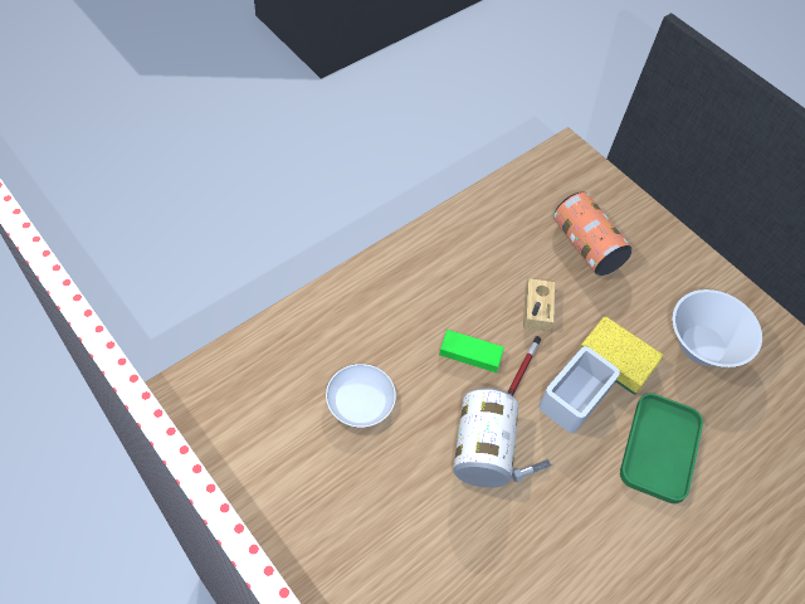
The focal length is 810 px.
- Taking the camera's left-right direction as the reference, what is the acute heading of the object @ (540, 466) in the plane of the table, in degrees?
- 22°
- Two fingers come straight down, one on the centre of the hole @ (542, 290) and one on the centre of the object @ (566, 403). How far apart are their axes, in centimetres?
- 16.3 cm
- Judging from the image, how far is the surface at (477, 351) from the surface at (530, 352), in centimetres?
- 7.9 cm
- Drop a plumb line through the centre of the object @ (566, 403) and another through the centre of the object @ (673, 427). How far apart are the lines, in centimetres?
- 13.2 cm
